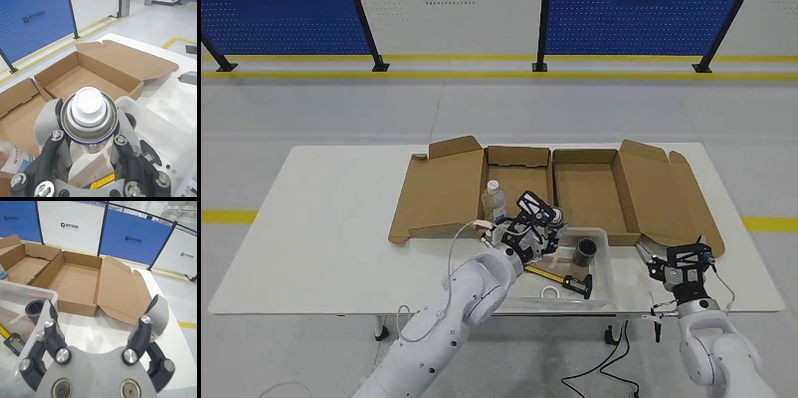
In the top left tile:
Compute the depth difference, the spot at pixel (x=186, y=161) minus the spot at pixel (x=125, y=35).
-2.27 m.
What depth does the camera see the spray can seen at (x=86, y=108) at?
0.08 m.
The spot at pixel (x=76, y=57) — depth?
0.55 m.
